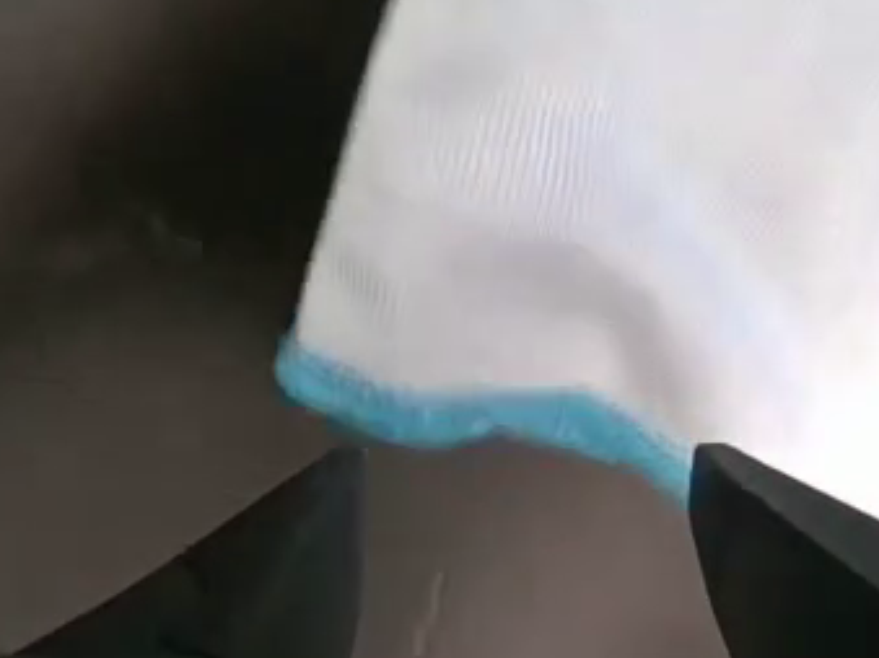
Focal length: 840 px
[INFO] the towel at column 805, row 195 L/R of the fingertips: Right.
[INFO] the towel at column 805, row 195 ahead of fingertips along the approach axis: 1.1 inches.
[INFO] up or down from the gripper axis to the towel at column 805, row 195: Up.
